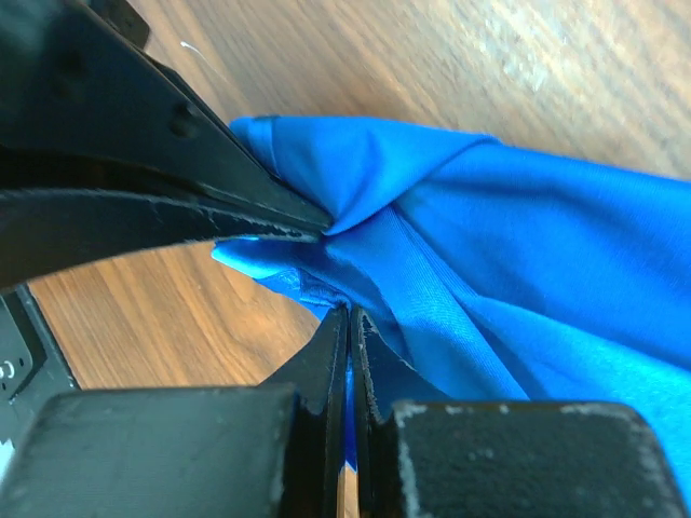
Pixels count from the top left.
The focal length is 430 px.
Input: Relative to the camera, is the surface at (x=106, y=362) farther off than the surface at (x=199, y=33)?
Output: Yes
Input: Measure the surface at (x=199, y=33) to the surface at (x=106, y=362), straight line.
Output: 20.3 cm
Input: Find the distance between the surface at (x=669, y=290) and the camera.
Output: 12.2 cm
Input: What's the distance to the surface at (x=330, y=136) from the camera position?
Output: 15.2 cm
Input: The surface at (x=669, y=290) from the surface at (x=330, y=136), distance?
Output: 11.7 cm
